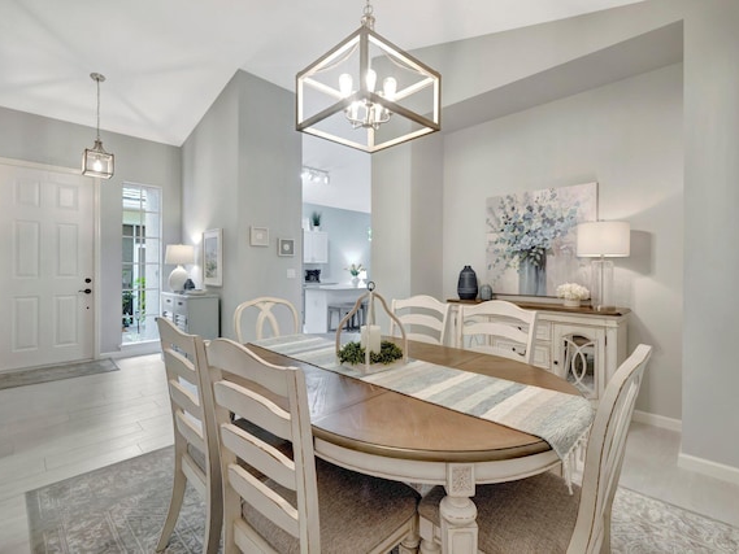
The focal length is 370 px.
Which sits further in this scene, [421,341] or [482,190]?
[482,190]

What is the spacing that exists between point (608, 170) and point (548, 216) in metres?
0.55

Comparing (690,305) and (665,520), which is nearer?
(665,520)

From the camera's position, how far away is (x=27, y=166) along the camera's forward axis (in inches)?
167

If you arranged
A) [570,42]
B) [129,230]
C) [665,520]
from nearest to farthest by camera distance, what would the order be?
[665,520] < [570,42] < [129,230]

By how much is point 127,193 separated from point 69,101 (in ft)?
3.84

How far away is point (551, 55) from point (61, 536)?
13.0 feet

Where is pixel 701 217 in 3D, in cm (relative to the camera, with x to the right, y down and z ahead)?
(191, -34, 208)

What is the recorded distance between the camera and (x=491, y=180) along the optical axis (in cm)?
360

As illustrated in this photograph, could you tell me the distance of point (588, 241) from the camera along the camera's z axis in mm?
2631

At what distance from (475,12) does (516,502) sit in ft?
10.3

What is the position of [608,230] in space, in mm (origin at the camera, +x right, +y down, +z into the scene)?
(1676, -327, 2558)

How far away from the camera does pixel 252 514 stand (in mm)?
1145

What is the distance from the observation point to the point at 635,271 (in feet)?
9.19

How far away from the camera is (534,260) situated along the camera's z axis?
3.27 m

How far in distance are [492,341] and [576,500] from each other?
1.64 m

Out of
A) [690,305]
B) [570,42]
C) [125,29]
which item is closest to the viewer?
[690,305]

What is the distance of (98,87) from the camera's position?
404 centimetres

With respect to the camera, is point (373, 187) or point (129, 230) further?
point (129, 230)

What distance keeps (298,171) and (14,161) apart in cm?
301

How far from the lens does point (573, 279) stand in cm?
304

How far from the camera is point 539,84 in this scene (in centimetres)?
292

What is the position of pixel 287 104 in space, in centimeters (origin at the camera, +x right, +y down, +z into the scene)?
(-98, -209, 455)
